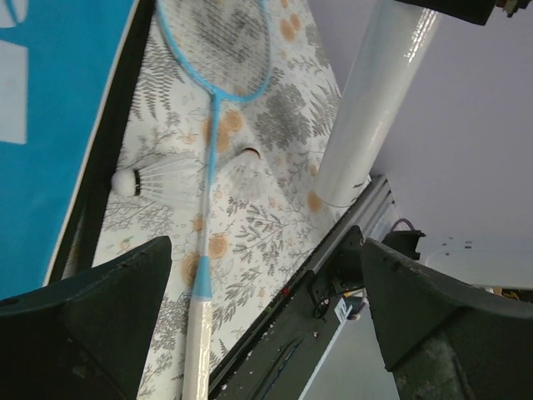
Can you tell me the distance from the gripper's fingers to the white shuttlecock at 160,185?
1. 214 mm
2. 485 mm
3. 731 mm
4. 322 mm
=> 1
